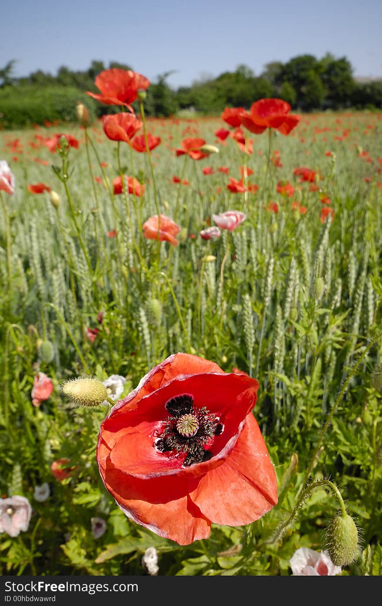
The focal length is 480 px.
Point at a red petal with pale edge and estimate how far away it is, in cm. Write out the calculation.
Location: (239, 481)
Edge pixels: (218, 523), (262, 437)
Apparent size = √((262 - 218)² + (523 - 437)²) = 97 px
Actual size ≈ 4.0 cm
Depth = focal length × actual size / apparent size = 480 × 4.0 / 97 = 19.8 cm
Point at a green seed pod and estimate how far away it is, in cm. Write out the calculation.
Location: (342, 541)
Edge pixels: (342, 514), (343, 565)
Apparent size = √((343 - 342)² + (565 - 514)²) = 51 px
Actual size ≈ 2.3 cm
Depth = focal length × actual size / apparent size = 480 × 2.3 / 51 = 21.6 cm
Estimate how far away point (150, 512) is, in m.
0.193
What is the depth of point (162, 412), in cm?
22.5
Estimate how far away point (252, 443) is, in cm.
20.3
